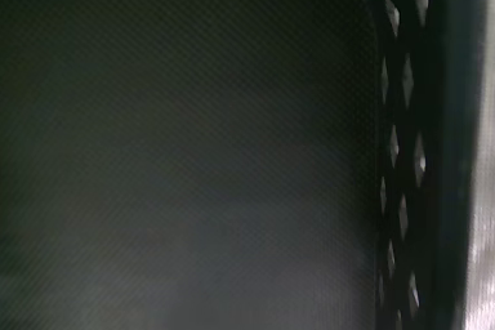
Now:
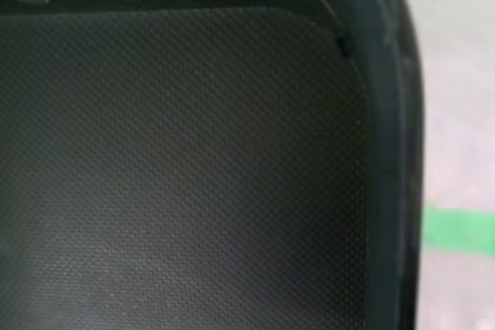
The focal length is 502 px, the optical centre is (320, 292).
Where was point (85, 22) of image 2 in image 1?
out of view
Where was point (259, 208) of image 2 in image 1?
out of view
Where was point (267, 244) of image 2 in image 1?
out of view
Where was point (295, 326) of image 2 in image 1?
out of view
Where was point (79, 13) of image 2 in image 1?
out of view
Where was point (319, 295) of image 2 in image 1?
out of view
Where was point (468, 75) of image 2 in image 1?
out of view
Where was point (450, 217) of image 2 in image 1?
out of view
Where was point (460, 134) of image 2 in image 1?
out of view
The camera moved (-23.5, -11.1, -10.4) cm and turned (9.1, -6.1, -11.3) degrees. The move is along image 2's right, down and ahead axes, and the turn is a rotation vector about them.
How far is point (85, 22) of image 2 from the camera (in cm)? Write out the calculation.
Same point in image 1: out of view, so can't triangulate
Depth: about 13.9 cm
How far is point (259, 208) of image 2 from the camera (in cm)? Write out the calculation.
Same point in image 1: out of view, so can't triangulate
Depth: about 14.9 cm
